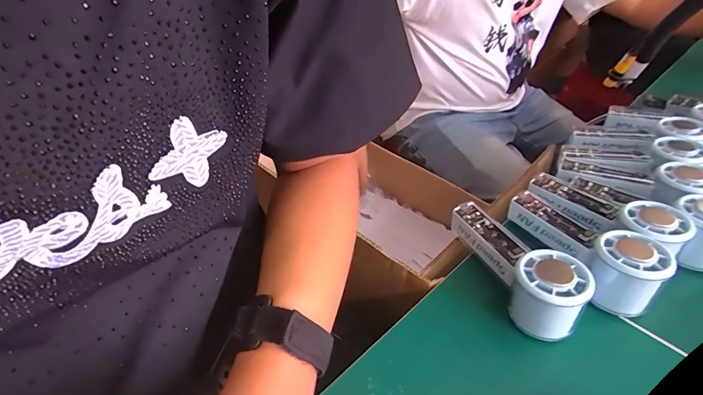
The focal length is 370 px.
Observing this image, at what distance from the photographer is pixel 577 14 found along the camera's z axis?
2.861ft

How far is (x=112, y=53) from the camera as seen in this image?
0.134 m

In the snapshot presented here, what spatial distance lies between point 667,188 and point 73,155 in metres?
0.513

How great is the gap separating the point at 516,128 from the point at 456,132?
198 millimetres

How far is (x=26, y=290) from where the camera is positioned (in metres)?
0.168

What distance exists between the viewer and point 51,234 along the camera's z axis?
0.153 m

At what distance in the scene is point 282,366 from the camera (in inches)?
8.36

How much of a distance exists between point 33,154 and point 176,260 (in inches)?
4.69

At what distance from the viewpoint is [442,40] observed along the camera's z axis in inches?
30.87

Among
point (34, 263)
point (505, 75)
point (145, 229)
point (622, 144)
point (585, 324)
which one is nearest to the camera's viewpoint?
point (34, 263)

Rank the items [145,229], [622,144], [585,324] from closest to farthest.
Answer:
[145,229] → [585,324] → [622,144]

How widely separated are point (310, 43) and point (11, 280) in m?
0.179

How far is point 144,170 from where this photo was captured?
0.562 ft

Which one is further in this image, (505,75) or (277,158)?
(505,75)

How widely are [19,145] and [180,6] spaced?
7.7 centimetres

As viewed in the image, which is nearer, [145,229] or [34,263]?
[34,263]

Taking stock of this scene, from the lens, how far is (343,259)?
0.919 feet

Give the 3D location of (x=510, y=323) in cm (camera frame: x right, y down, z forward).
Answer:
(14.8, 11.7, 34.5)

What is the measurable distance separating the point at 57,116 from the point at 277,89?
0.112 m

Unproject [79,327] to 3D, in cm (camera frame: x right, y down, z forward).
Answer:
(-16.2, 7.8, 22.1)

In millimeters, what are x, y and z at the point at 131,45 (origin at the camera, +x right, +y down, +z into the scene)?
(-80, -55, 135)

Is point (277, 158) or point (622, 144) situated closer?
point (277, 158)

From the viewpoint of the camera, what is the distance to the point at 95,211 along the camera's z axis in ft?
0.522
